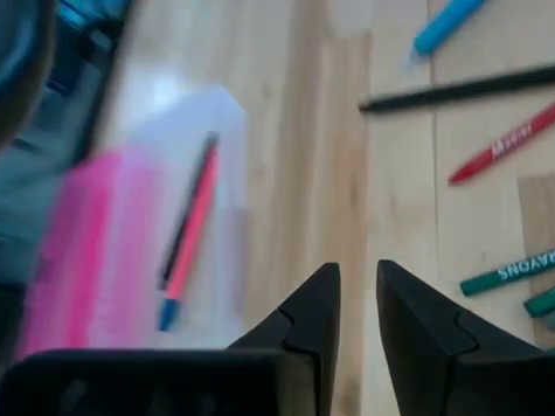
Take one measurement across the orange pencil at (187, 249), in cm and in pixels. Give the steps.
Actual span ≈ 15.9 cm
Endpoints: (165, 330), (217, 148)
Apparent span = √((217 − 165)² + (330 − 148)²) = 189 px
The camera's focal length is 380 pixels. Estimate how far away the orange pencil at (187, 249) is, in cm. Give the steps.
Distance from the camera = focal length × actual span / apparent span = 380 × 15.9 / 189 = 32.0 cm
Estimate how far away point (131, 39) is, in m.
0.542
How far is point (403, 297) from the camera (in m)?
0.080
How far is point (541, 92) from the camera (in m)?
0.204
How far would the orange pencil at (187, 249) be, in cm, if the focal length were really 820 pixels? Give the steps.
Distance from the camera = focal length × actual span / apparent span = 820 × 15.9 / 189 = 69.0 cm
